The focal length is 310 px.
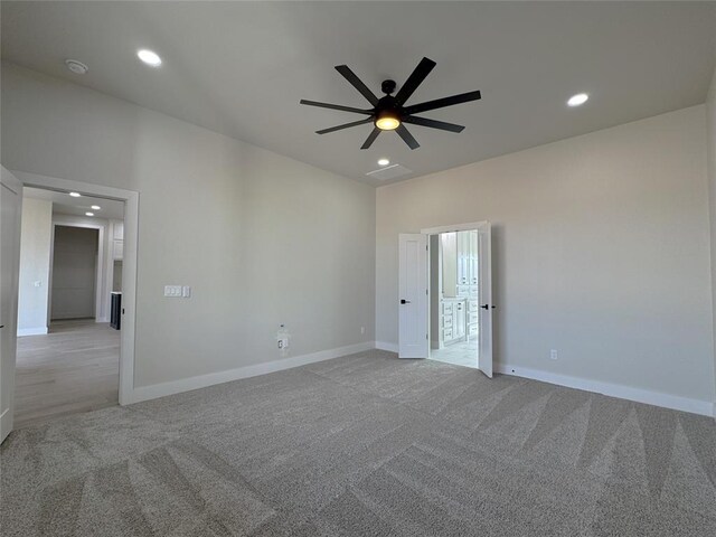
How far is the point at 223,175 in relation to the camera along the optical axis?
405 centimetres

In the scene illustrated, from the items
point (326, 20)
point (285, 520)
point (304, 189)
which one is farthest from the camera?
point (304, 189)

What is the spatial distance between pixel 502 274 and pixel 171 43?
4635mm

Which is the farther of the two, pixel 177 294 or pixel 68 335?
pixel 68 335

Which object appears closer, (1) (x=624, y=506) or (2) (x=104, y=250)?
(1) (x=624, y=506)

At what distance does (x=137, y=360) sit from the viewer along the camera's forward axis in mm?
3330

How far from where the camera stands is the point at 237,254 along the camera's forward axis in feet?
13.8

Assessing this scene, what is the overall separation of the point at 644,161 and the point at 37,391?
7530 mm

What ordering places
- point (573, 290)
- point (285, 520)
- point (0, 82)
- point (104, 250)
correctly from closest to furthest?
1. point (285, 520)
2. point (0, 82)
3. point (573, 290)
4. point (104, 250)

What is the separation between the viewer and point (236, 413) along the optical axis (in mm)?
3072

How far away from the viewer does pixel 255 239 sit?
14.4ft

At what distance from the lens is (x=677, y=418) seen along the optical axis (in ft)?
9.96

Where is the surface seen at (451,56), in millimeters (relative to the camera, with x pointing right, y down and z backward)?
(780, -1770, -2582)

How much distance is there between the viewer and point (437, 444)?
252cm

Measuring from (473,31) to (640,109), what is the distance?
2404 mm

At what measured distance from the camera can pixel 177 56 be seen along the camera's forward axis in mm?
2609

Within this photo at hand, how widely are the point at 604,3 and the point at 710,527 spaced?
3.24m

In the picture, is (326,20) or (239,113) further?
(239,113)

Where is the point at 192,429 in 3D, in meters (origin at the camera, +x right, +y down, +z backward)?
(-1.46, 1.42, -2.74)

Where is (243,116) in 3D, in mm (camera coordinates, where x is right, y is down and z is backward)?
(-1319, -1743, -3557)

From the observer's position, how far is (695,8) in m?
2.10

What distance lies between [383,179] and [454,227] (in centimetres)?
163

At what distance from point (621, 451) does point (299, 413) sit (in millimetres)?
2748
